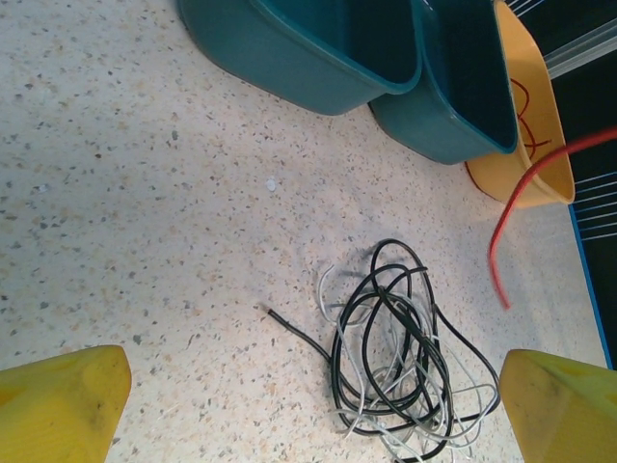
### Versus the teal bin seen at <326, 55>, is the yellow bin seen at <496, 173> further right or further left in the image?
Right

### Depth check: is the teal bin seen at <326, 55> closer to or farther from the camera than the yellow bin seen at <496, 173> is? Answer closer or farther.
Closer

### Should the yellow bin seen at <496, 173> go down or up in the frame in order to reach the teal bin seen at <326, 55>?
Up

